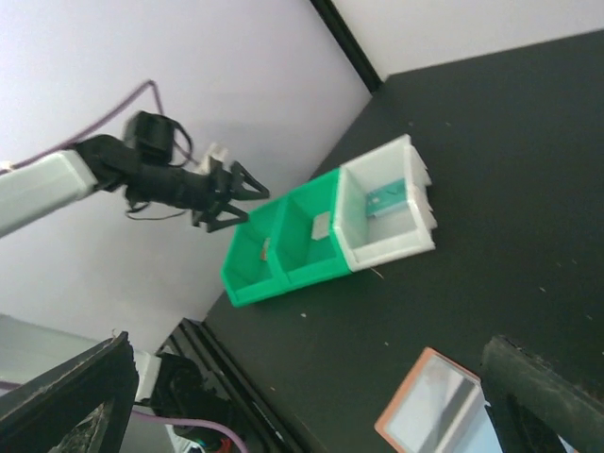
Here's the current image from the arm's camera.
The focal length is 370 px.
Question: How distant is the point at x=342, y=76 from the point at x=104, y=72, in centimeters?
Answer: Roughly 52.4 centimeters in a straight line.

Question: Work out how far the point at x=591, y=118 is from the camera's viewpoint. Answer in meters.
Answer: 0.458 meters from the camera.

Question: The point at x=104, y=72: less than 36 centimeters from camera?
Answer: No.

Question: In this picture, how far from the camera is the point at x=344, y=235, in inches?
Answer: 20.3 inches, roughly.

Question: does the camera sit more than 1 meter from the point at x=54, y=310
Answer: No.

